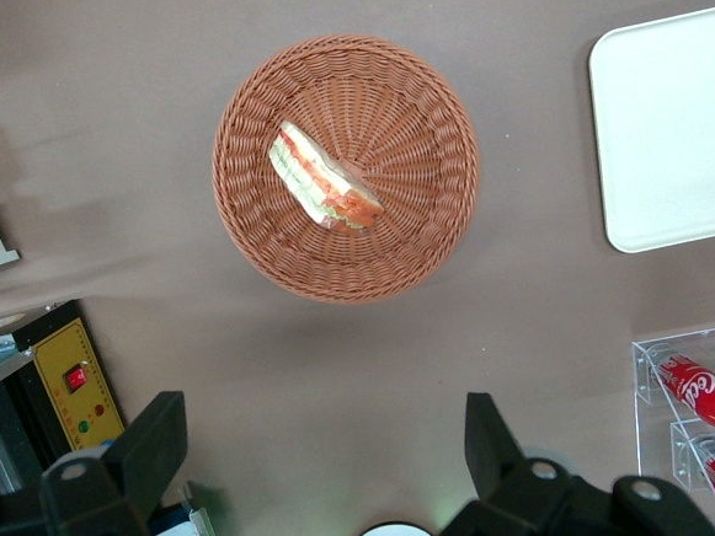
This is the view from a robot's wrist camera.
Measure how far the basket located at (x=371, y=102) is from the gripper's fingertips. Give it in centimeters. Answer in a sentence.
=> The gap is 44.5 centimeters.
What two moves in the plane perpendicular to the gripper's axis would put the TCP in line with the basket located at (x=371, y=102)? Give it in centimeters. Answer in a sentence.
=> It's 2.1 centimeters to the right and 15.3 centimeters up.
